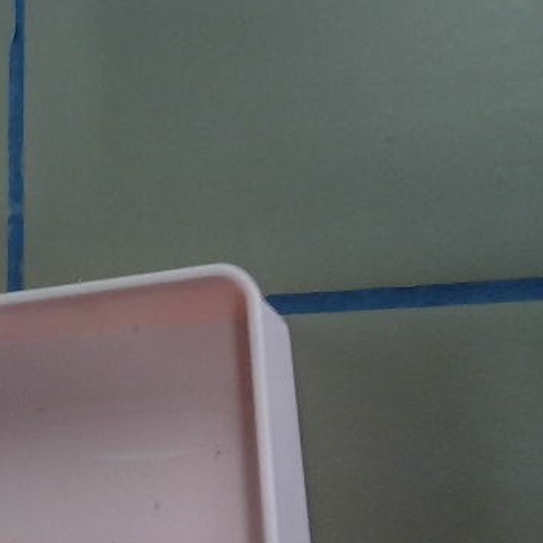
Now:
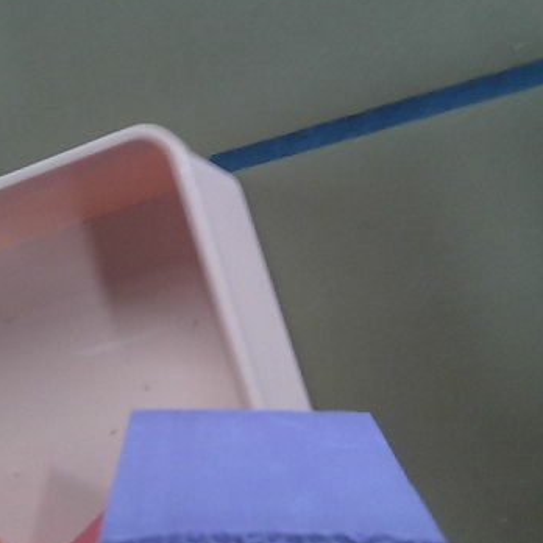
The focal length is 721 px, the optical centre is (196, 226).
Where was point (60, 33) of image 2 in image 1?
[151, 155]
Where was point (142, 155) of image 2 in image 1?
[218, 290]
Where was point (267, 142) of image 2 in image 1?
[322, 295]
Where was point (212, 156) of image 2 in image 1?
[268, 297]
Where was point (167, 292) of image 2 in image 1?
[199, 416]
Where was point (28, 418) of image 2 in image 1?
[36, 511]
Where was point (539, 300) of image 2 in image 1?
out of view
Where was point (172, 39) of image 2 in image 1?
[252, 183]
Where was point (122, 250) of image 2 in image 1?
[164, 366]
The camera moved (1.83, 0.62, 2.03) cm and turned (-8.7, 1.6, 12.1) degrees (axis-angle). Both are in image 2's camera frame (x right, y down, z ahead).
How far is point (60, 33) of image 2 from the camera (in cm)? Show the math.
In image 1: (151, 155)
Lens distortion: small
With the camera's turn undone = (151, 155) rotated by (8.7, -1.6, -12.1) degrees = (103, 56)
Parallax in x = 103 - 60 = 43 px
Pixels from centre = 103 - 196 = -93 px
Depth = (focal length × move right - pixels from centre × move ahead) / parallax = (721 × 1.83 - (-93) × 2.03) / 43 = (1319.43 - (-188.79)) / 43 = 1508.22 / 43 = 35.1 cm
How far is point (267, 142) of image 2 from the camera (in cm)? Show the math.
In image 1: (322, 295)
Lens distortion: small
With the camera's turn undone = (322, 295) rotated by (8.7, -1.6, -12.1) degrees = (302, 160)
Parallax in x = 302 - 267 = 35 px
Pixels from centre = 302 - 196 = 106 px
Depth = (focal length × move right - pixels from centre × move ahead) / parallax = (721 × 1.83 - 106 × 2.03) / 35 = (1319.43 - 215.18) / 35 = 1104.25 / 35 = 31.6 cm
